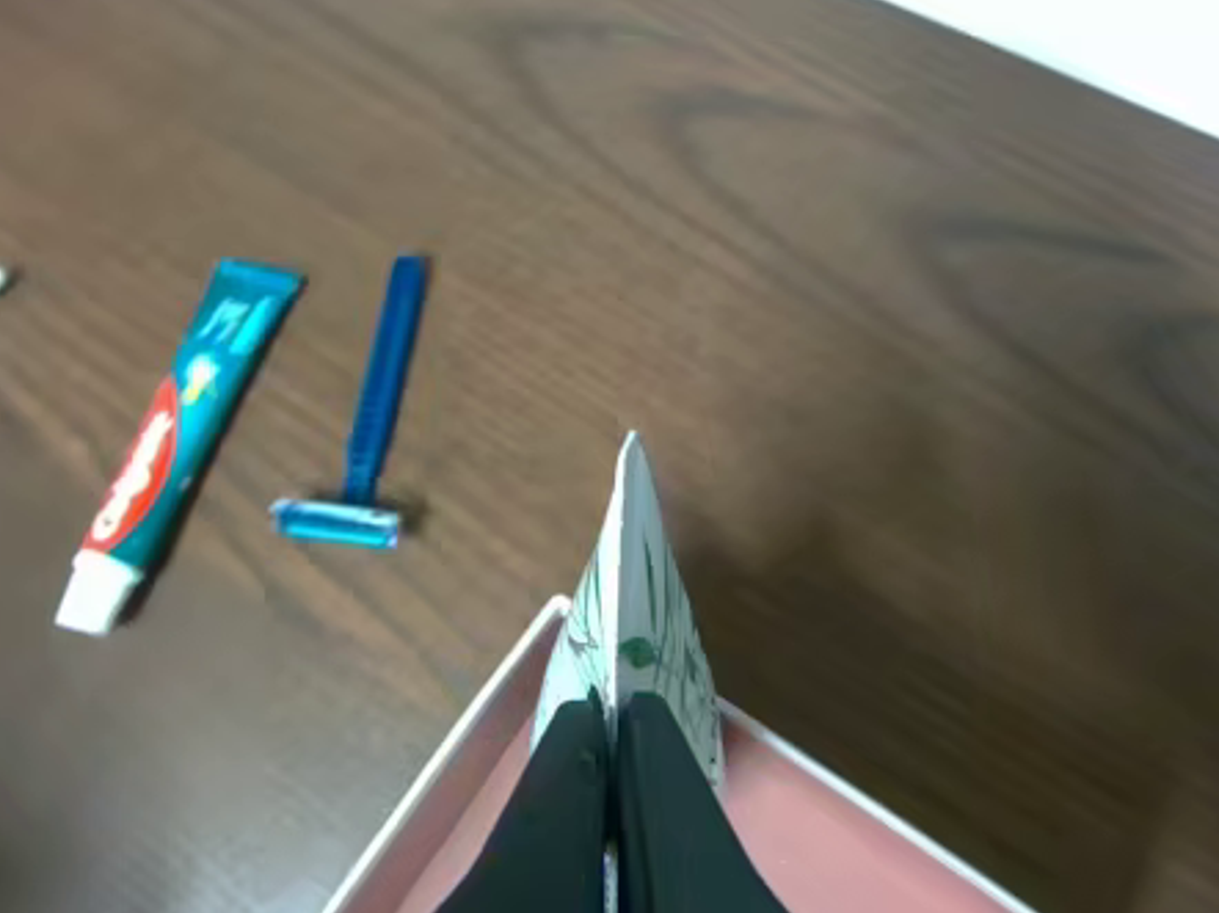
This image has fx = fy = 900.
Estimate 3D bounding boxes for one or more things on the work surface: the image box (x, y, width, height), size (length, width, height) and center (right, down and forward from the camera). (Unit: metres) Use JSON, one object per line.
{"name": "toothpaste tube", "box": [55, 259, 248, 375], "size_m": [0.144, 0.032, 0.021], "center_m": [-0.152, -0.007, 0.320]}

